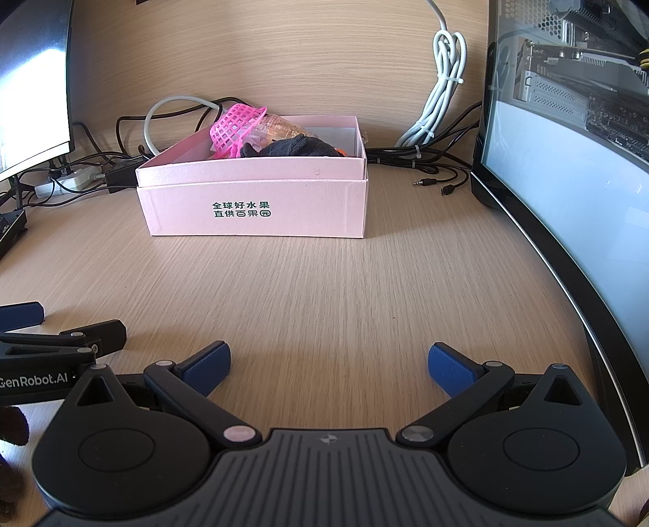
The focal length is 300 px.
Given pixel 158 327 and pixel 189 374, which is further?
pixel 158 327

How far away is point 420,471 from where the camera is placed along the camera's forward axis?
48mm

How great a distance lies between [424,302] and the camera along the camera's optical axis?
18.4 cm

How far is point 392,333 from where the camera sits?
0.162m

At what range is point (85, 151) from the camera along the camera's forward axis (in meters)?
0.420

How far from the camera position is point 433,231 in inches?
10.32

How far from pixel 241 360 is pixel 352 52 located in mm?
387

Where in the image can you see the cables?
(430, 156)

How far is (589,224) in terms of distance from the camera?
6.03 inches

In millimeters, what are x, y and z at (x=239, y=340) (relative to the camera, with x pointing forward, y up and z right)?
(155, -29, -47)

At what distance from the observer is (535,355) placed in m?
0.147

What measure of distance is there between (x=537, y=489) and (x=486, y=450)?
1.5 cm

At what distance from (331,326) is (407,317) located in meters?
0.044

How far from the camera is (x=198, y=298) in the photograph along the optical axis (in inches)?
7.12

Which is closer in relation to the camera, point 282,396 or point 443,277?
point 282,396

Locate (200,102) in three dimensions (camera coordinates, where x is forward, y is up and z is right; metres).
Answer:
(0.371, 0.271, -0.194)

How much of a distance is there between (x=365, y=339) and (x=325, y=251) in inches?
3.38
